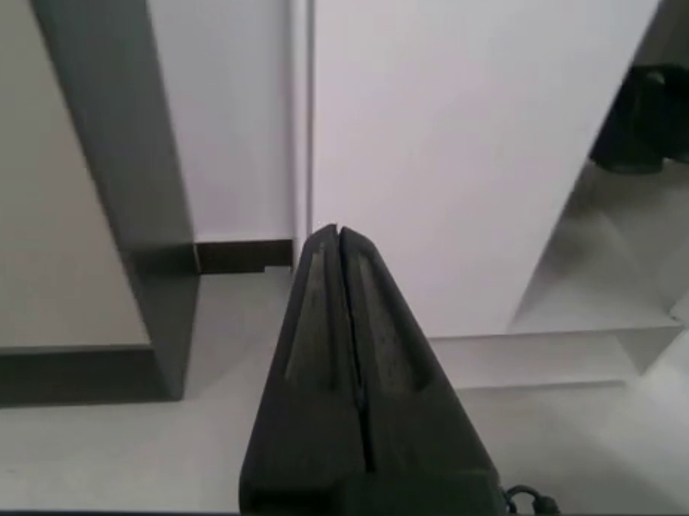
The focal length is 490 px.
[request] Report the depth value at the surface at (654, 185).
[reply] 57.8 cm or so.
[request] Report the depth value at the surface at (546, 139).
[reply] 36.0 cm or so.
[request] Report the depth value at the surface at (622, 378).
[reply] 61.5 cm or so.
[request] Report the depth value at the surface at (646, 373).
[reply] 61.1 cm or so.
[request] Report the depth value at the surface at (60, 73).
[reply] 28.9 cm or so.
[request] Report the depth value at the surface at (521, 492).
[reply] 52.2 cm or so.
